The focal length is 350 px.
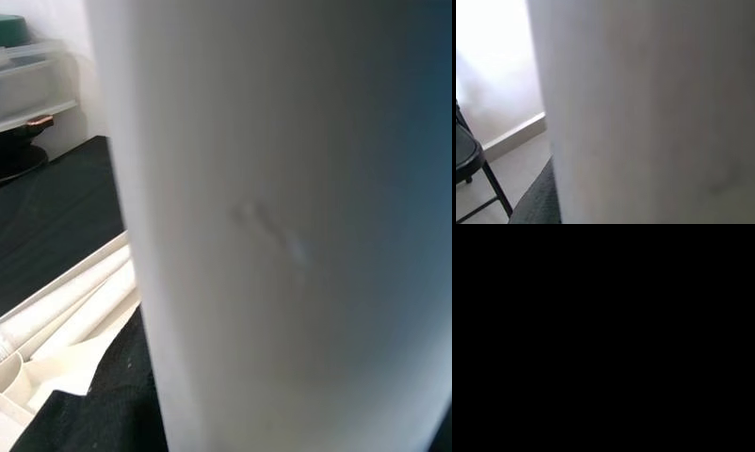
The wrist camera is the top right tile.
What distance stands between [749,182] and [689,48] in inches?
0.93

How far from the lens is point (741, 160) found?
0.051m

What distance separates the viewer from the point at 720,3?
42mm

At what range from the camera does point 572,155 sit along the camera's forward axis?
64 mm

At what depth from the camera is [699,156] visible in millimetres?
53

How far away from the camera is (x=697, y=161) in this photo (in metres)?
0.053

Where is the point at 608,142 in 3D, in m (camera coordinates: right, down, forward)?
(0.001, 0.005, 0.057)

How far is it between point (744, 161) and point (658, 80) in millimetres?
18

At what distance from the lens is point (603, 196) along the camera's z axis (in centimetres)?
6.3

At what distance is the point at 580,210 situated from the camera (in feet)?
0.220

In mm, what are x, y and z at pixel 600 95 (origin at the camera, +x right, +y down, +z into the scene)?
(-1, -3, 54)

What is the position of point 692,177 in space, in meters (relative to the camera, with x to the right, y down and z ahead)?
(0.014, 0.010, 0.054)

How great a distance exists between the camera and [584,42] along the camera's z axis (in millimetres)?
52

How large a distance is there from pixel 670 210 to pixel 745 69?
0.027 meters

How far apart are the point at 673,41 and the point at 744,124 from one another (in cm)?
1.6

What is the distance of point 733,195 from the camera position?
0.054 meters
